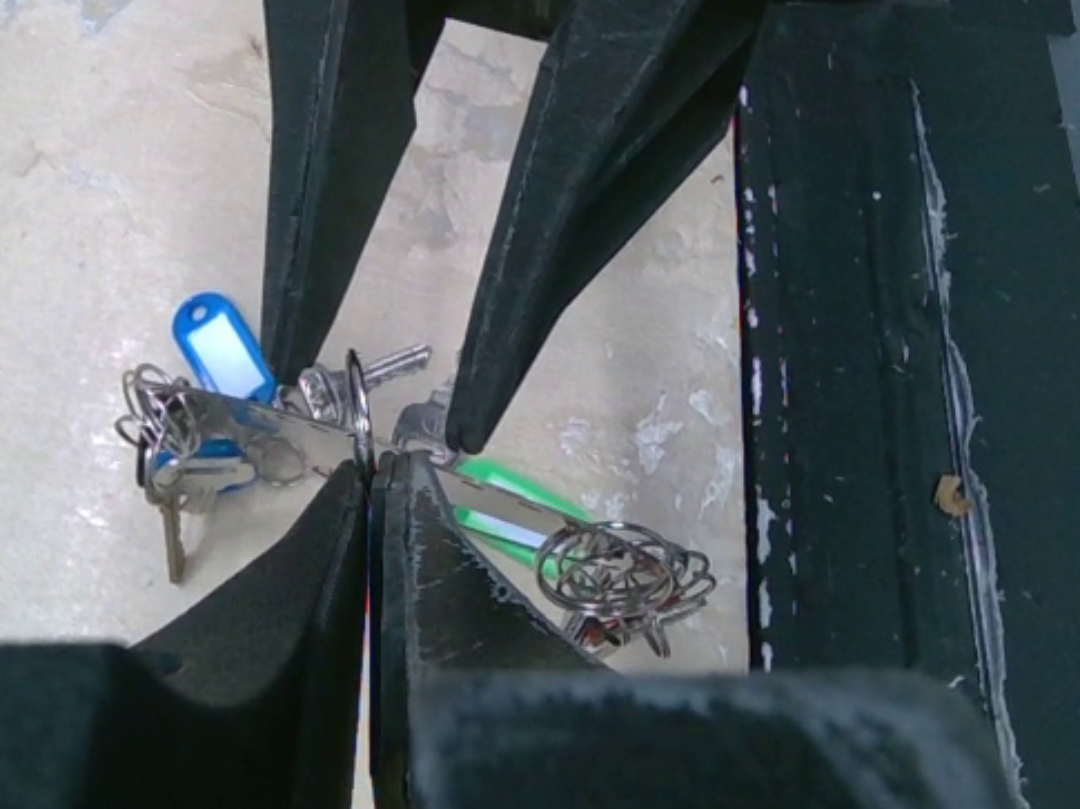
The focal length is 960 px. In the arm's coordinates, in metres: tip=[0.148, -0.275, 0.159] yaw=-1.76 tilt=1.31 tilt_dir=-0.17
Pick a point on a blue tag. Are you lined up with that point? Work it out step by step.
Blue tag: at (217, 339)
Going straight down, the gripper lands at: (440, 620)
Error right in the picture: about -0.070 m
Error up in the picture: about 0.085 m
Picture right, in the arm's axes = (cos(yaw), sin(yaw)) = (cos(-1.76), sin(-1.76)) = (-0.188, -0.982)
Picture up, in the arm's axes = (-sin(yaw), cos(yaw)) = (0.982, -0.188)
Move = error right * picture right + error up * picture up = -0.070 * (-0.188, -0.982) + 0.085 * (0.982, -0.188) = (0.097, 0.053) m
New position = tip + move = (0.148, -0.275) + (0.097, 0.053) = (0.245, -0.222) m
Distance to move = sqrt(0.097^2 + 0.053^2) = 0.111 m
Lined up (within 0.02 m)? 0.111 >= 0.02, so no
